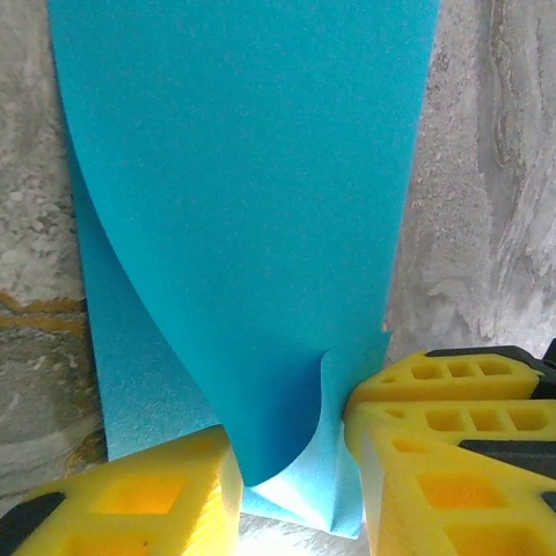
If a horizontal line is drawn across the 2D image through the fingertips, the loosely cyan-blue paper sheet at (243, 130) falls above it.
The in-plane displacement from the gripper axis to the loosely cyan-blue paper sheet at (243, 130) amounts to 11 millimetres to the left and 60 millimetres up.
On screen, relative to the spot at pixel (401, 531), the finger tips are higher.
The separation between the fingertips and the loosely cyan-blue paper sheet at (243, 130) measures 65 millimetres.
